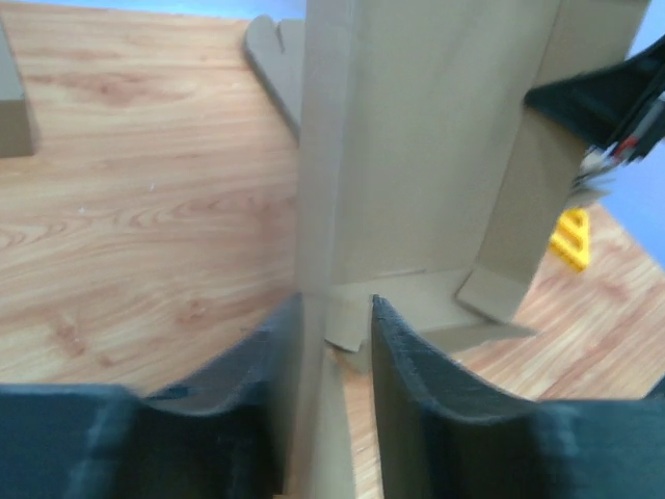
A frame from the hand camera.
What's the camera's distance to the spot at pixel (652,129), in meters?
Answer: 0.306 meters
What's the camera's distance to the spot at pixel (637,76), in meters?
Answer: 0.312 meters
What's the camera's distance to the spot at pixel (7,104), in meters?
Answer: 0.347 meters
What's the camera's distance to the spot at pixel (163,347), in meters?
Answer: 0.336 meters
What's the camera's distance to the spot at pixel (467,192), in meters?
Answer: 0.413 meters
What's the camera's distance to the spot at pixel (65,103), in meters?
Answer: 0.443 meters
